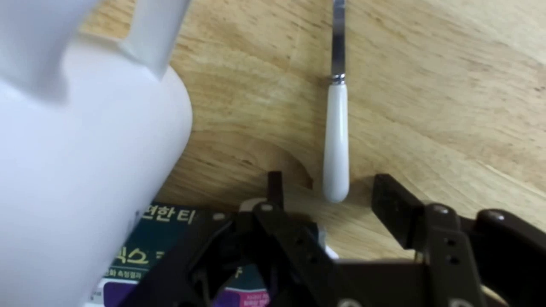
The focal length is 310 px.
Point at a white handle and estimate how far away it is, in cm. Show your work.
Pixel: (336, 143)
Opposite edges: (336, 84), (336, 202)
Size in pixels = 202 - 84 = 118 px
Actual size ≈ 6.1 cm
Depth = focal length * actual size / size in pixels = 310 * 6.1 / 118 = 16.0 cm
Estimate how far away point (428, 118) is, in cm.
15.4
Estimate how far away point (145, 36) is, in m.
0.10
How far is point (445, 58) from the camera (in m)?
0.14
